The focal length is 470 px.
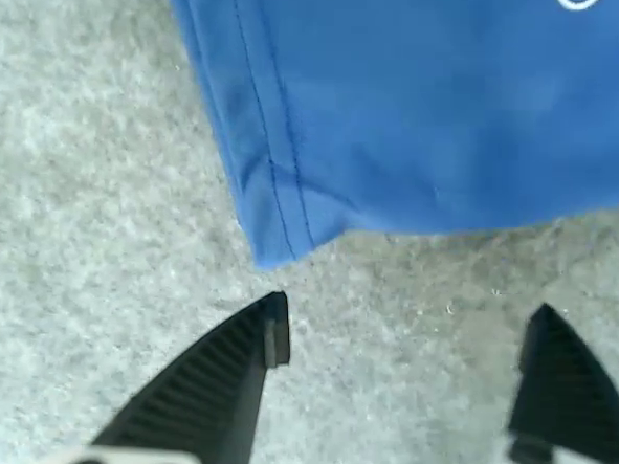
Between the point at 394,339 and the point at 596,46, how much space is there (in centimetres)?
12.2

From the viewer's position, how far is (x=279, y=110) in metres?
0.138

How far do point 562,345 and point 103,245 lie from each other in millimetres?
139

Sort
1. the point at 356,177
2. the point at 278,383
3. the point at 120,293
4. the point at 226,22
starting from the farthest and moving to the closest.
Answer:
the point at 278,383, the point at 120,293, the point at 356,177, the point at 226,22

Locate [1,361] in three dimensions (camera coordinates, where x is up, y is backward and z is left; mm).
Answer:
(-50, -185, 119)

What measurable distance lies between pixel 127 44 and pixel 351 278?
0.104 m

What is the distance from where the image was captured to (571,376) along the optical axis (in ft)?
0.313

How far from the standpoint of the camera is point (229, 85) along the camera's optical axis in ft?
0.440

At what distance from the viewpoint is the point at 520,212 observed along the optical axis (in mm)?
157

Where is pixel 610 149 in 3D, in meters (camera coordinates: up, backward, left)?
(0.026, -0.148, -0.095)

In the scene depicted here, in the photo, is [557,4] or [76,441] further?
[76,441]

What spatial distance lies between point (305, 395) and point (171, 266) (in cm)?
8.3

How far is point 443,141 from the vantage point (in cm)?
14.5

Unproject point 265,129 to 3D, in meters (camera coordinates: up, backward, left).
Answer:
(0.031, -0.141, 0.013)

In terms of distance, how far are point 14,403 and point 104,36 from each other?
0.512 feet

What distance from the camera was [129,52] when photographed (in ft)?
0.430

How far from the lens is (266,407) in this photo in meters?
0.206

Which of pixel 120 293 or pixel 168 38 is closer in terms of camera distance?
pixel 168 38

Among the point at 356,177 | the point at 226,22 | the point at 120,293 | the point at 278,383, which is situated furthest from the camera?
the point at 278,383

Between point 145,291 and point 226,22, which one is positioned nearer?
point 226,22

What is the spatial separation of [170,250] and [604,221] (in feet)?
0.505

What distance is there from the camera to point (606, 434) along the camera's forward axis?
8.0 cm

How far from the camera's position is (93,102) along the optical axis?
0.451 feet
